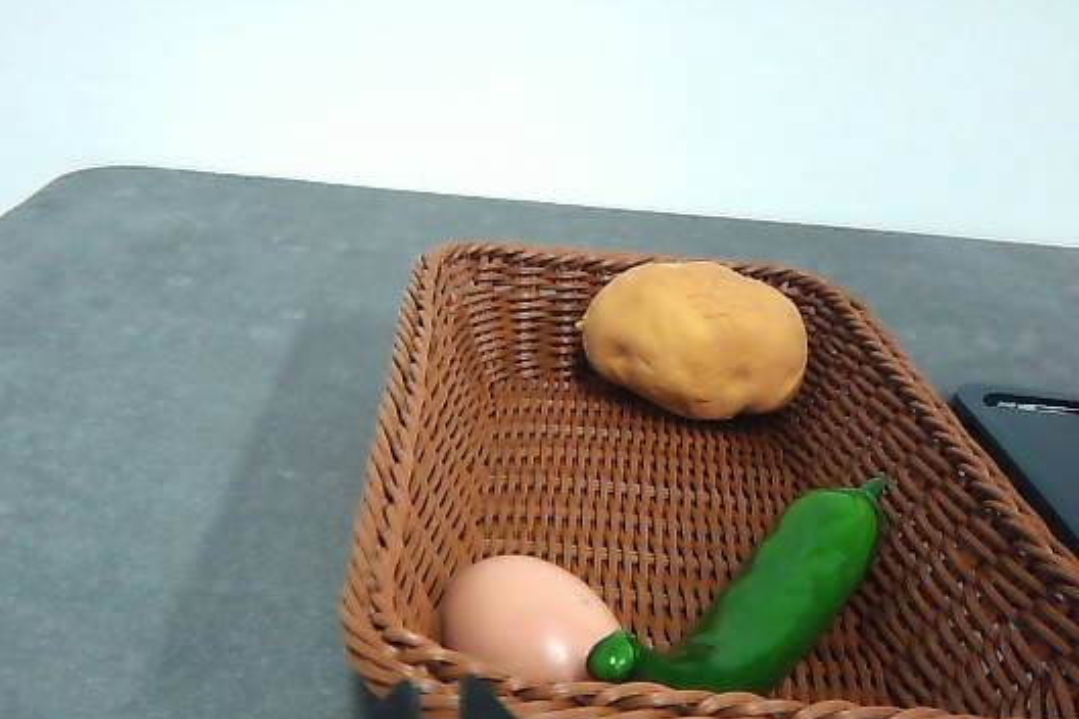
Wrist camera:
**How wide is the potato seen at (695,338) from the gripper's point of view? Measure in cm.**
Approximately 6.4 centimeters.

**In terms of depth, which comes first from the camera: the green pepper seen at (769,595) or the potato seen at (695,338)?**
The green pepper.

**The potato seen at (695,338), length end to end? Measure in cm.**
Approximately 9.2 centimeters.

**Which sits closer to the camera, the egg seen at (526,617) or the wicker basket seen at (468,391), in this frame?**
The egg.

